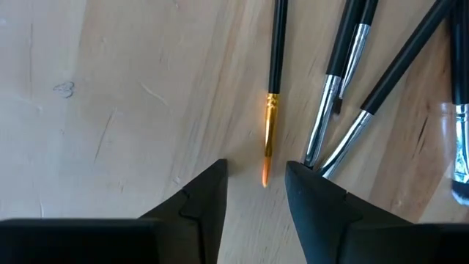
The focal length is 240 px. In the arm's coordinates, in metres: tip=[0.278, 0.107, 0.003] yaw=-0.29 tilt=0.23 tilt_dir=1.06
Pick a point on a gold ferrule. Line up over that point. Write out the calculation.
Gold ferrule: at (272, 97)
Where the gripper would land: (257, 175)
Offset right in the picture: about 0.005 m
Offset up in the picture: about 0.036 m
Picture right, in the arm's axes = (cos(yaw), sin(yaw)) = (cos(-0.29), sin(-0.29)) = (0.958, -0.286)
Picture up, in the arm's axes = (-sin(yaw), cos(yaw)) = (0.286, 0.958)
Move = offset right * picture right + offset up * picture up = 0.005 * (0.958, -0.286) + 0.036 * (0.286, 0.958) = (0.015, 0.033) m
Target = tip + move = (0.278, 0.107) + (0.015, 0.033) = (0.293, 0.140) m
Distance to move = sqrt(0.015^2 + 0.033^2) = 0.036 m
Lined up already (within 0.02 m)? 0.036 >= 0.02, so no
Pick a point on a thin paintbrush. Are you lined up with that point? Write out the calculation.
Thin paintbrush: at (423, 33)
Where the gripper would land: (257, 175)
Offset right in the picture: about 0.065 m
Offset up in the picture: about 0.061 m
Picture right, in the arm's axes = (cos(yaw), sin(yaw)) = (cos(-0.29), sin(-0.29)) = (0.958, -0.286)
Picture up, in the arm's axes = (-sin(yaw), cos(yaw)) = (0.286, 0.958)
Move = offset right * picture right + offset up * picture up = 0.065 * (0.958, -0.286) + 0.061 * (0.286, 0.958) = (0.080, 0.040) m
Target = tip + move = (0.278, 0.107) + (0.080, 0.040) = (0.358, 0.147) m
Distance to move = sqrt(0.080^2 + 0.040^2) = 0.089 m
Lined up (within 0.02 m)? 0.089 >= 0.02, so no
